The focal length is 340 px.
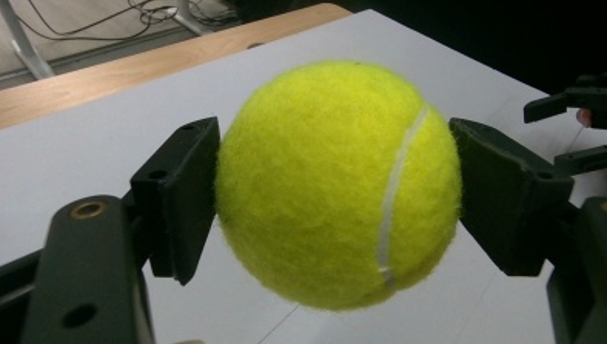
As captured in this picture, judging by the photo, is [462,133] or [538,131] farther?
[538,131]

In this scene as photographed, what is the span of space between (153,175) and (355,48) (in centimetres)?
48.7

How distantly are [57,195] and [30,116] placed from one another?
0.494 feet

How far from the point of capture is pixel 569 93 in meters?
0.340

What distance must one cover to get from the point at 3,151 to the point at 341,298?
34.7 cm

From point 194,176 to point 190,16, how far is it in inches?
85.68

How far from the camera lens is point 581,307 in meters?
0.066

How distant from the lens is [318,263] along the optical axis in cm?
8.0

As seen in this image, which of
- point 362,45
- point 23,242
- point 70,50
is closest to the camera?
point 23,242

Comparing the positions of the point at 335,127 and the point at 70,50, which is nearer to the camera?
the point at 335,127

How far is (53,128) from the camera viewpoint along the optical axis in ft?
1.055

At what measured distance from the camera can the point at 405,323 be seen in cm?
23.2

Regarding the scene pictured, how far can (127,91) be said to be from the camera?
0.373m

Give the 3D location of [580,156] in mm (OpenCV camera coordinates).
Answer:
(247, -14, 289)

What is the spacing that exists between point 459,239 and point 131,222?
27.8 centimetres

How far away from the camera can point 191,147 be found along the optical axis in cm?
8.9

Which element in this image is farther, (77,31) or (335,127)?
(77,31)

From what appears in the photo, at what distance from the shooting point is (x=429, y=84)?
0.466 metres

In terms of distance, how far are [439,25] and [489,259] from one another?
1.042 meters

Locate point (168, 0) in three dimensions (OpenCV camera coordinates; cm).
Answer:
(-87.9, -111.8, 218.5)

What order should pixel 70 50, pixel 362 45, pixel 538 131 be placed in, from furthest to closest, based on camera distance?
pixel 70 50 > pixel 362 45 > pixel 538 131

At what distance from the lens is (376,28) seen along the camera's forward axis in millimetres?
573

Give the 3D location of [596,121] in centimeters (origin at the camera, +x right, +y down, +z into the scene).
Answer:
(30.9, -5.3, 34.1)
